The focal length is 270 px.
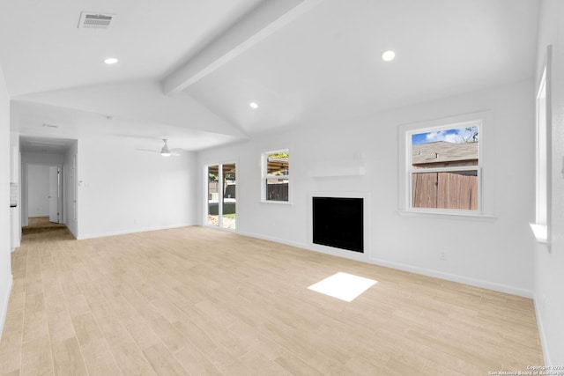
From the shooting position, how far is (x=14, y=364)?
74.6 inches

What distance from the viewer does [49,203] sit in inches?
412

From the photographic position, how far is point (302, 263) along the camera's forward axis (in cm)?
434

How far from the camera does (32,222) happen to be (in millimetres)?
9453

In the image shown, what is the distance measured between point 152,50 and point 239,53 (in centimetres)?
110

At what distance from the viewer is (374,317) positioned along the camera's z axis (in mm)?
2553

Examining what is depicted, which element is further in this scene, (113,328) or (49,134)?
(49,134)

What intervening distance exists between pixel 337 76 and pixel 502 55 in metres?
1.78

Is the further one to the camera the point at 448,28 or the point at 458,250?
the point at 458,250

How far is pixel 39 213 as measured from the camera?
10.9m

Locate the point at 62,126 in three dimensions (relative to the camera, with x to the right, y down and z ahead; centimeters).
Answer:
(-417, -117, 504)

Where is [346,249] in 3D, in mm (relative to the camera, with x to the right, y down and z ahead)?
(1143, 1088, 4688)

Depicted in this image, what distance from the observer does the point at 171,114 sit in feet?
16.3

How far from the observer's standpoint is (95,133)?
5.77m

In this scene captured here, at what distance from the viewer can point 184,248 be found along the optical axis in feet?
17.7

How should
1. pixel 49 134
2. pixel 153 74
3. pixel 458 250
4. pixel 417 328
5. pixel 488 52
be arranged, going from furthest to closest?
1. pixel 49 134
2. pixel 153 74
3. pixel 458 250
4. pixel 488 52
5. pixel 417 328

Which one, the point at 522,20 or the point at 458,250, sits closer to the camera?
the point at 522,20

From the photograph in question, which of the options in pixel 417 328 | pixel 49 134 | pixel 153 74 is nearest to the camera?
pixel 417 328

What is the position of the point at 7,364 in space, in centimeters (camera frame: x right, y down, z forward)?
(-195, 126, 188)

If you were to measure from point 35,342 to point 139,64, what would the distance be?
132 inches

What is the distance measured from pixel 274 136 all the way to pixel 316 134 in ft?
3.97

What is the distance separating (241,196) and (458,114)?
4931 mm

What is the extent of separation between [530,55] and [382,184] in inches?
85.7
